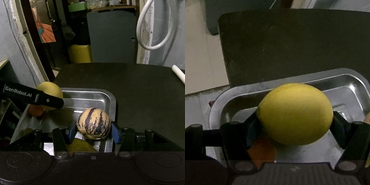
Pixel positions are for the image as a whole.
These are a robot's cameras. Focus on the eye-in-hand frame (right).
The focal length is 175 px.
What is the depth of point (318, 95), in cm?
13.4
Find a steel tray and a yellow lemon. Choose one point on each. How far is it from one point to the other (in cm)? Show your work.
Steel tray: at (366, 88), depth ~ 22.7 cm
Yellow lemon: at (295, 114), depth ~ 12.5 cm
Difference in the image plane ~ 9.7 cm
Depth difference = 22.7 - 12.5 = 10.2 cm
Distance = sqrt(difference in the image plane**2 + depth difference**2) = sqrt(9.7**2 + 10.2**2) = 14.1 cm
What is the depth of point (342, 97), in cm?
22.3
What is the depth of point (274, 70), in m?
0.214
